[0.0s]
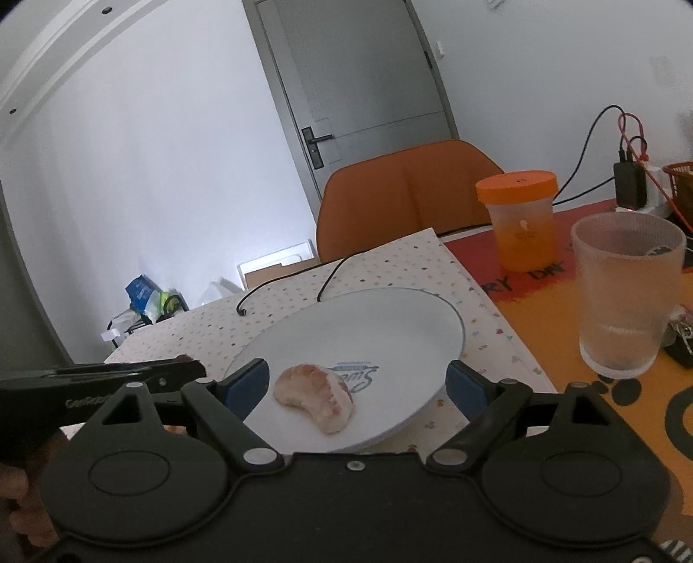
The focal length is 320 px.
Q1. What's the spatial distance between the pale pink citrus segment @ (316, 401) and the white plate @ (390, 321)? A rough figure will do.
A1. About 11 centimetres

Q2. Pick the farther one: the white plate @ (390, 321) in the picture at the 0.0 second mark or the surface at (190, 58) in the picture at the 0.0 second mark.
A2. The surface at (190, 58) in the picture at the 0.0 second mark

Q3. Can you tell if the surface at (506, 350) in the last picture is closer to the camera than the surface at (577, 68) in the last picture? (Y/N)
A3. Y

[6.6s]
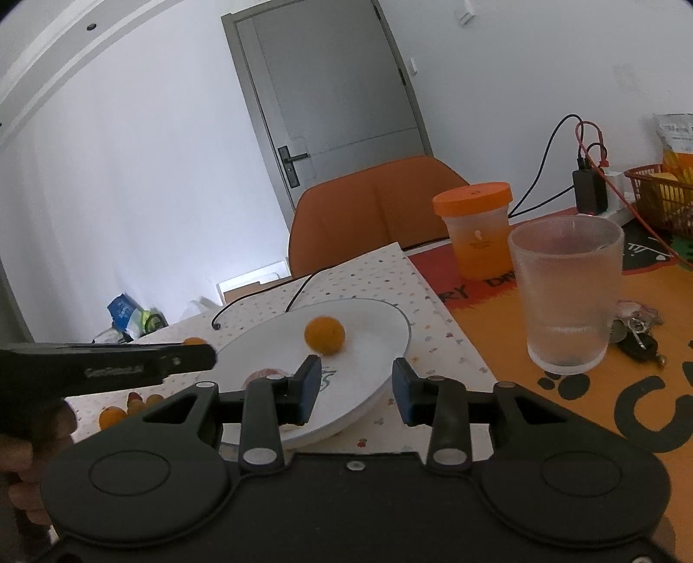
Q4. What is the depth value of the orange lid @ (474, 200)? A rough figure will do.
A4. About 34 centimetres

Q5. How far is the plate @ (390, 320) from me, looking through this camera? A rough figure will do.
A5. About 29 centimetres

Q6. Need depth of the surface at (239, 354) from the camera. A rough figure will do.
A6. About 32 centimetres

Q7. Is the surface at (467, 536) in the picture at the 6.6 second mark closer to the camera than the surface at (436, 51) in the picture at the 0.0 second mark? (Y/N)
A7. Y

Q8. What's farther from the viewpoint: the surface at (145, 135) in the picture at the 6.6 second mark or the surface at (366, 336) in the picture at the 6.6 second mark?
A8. The surface at (145, 135) in the picture at the 6.6 second mark

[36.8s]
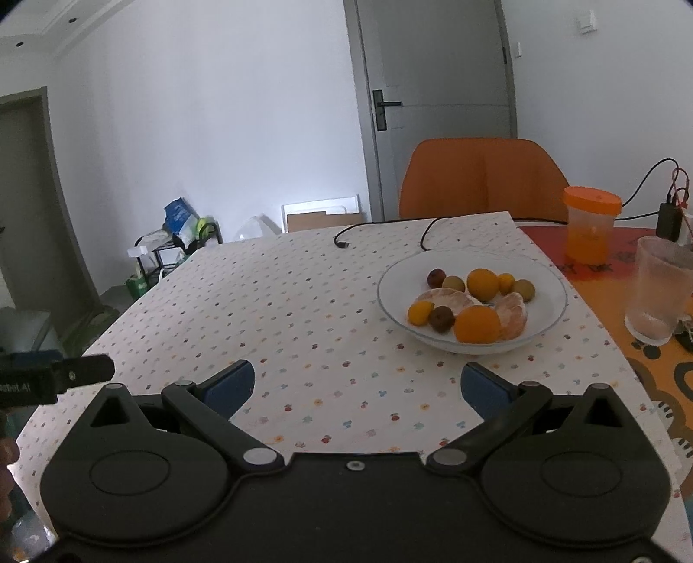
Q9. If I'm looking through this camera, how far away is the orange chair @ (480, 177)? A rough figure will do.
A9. About 78 centimetres

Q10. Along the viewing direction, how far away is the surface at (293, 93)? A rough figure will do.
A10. About 155 centimetres

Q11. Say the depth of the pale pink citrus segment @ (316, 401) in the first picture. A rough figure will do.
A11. About 23 centimetres

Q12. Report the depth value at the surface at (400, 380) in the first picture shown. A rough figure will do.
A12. About 24 centimetres

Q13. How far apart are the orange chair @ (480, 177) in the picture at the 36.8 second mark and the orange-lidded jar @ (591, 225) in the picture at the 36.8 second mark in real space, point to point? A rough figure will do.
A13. About 45 centimetres

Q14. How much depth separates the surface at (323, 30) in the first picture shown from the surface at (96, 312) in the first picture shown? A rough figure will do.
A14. About 58 centimetres

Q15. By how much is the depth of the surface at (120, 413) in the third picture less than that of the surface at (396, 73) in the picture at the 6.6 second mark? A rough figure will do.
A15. 142 centimetres

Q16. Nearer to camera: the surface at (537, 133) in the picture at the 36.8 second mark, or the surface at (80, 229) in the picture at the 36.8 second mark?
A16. The surface at (537, 133) in the picture at the 36.8 second mark

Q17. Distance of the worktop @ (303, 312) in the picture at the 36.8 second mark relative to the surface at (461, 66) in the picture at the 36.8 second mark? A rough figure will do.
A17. About 169 centimetres

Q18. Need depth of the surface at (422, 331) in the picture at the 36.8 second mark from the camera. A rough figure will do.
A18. About 32 centimetres

